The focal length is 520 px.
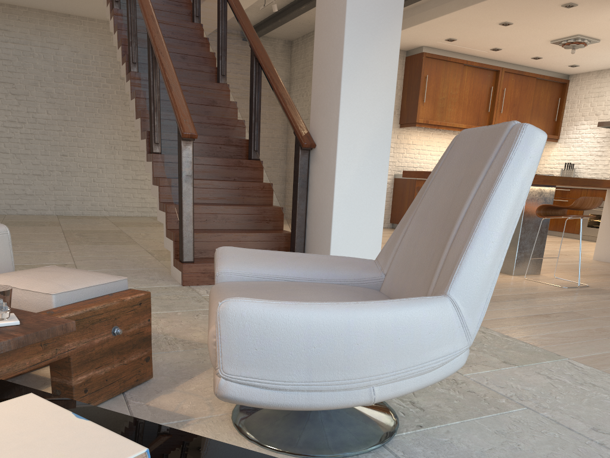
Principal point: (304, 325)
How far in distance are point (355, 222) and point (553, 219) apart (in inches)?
271

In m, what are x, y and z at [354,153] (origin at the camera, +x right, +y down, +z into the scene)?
(0.35, -1.22, 3.67)

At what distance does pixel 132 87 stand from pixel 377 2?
268 cm

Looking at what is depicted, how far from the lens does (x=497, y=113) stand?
8920mm

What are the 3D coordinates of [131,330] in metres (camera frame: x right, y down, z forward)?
(-0.64, 0.02, 1.92)

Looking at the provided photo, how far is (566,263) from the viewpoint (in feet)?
19.6

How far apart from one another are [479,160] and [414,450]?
0.92 metres

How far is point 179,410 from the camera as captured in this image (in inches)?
71.7

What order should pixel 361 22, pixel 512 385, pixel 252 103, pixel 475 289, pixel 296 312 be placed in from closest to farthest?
pixel 296 312 → pixel 475 289 → pixel 512 385 → pixel 361 22 → pixel 252 103

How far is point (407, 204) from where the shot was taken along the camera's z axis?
28.3ft

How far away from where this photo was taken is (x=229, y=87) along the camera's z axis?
5297 mm

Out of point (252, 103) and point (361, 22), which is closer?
point (361, 22)

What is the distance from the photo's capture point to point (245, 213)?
14.2 feet

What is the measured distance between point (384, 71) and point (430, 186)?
2.18 meters

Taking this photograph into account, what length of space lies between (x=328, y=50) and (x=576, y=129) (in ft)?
25.2

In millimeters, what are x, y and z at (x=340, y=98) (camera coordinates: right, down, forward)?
(240, -1538, 3519)

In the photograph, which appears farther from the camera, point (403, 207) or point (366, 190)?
point (403, 207)

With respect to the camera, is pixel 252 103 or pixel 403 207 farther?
pixel 403 207

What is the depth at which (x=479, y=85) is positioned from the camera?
8690mm

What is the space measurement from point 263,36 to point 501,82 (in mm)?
4105

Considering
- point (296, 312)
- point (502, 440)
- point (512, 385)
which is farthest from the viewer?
point (512, 385)

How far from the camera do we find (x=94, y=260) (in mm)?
4527

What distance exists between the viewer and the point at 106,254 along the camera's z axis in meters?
4.89
